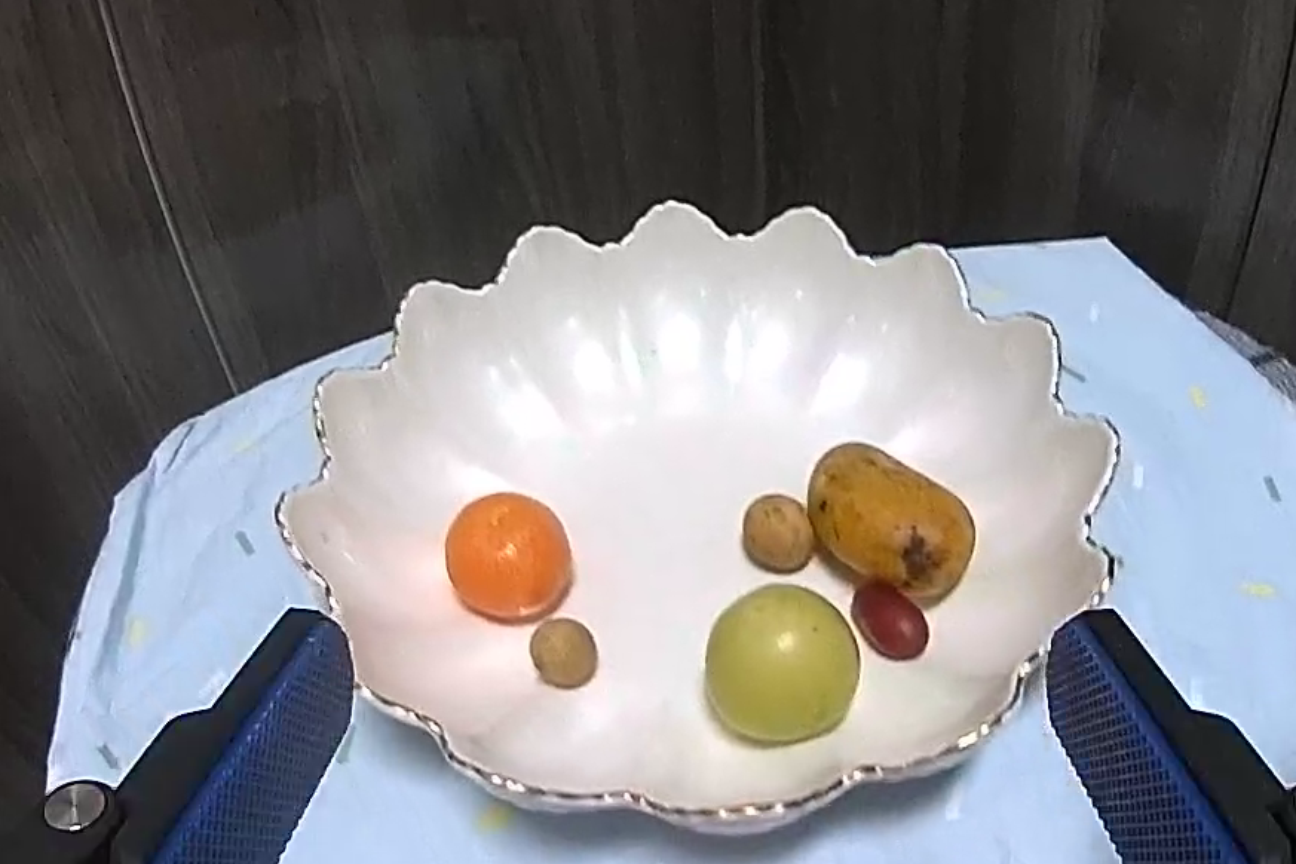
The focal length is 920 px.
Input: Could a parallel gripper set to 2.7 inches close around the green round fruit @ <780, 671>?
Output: Yes
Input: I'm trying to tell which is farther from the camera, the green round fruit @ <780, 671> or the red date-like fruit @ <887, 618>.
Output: The red date-like fruit
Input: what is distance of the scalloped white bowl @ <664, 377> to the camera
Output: 407 millimetres
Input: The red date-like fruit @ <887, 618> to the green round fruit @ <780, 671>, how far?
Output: 55 millimetres
